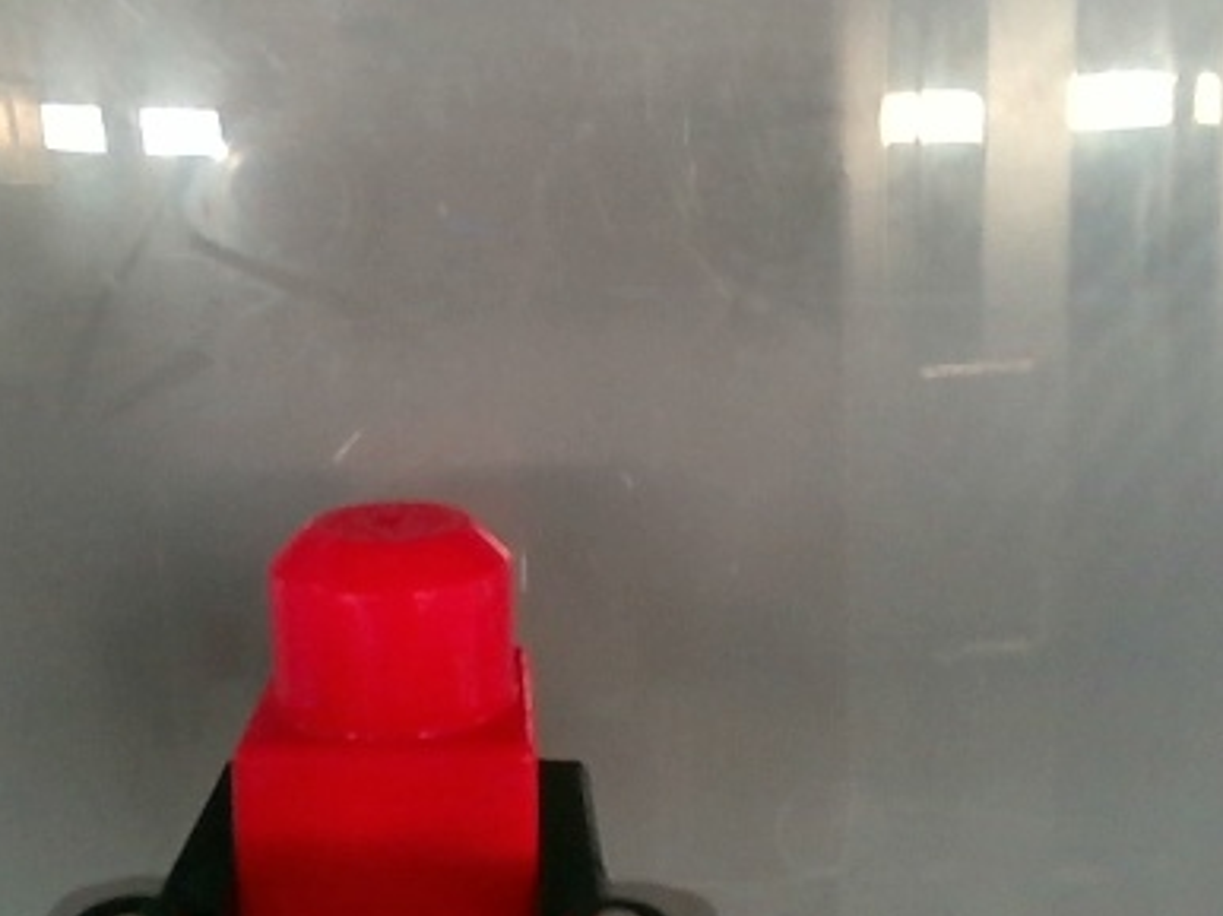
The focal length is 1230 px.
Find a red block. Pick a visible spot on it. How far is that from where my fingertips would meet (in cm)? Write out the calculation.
Where the fingertips would meet: at (401, 880), depth ≈ 16.4 cm
Red block: at (384, 860), depth ≈ 12.0 cm
Ahead = object depth − fingertip depth = 12.0 − 16.4 = -4.4 cm
Right of the fingertips ≈ 0.1 cm
Down from the fingertips ≈ -1.9 cm
Total distance = √(ahead² + right² + down²) = √((-4.4)² + 0.1² + (-1.9)²) = 4.8 cm
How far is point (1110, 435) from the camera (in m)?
0.16
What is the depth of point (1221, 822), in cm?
16.7
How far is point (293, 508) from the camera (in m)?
0.16
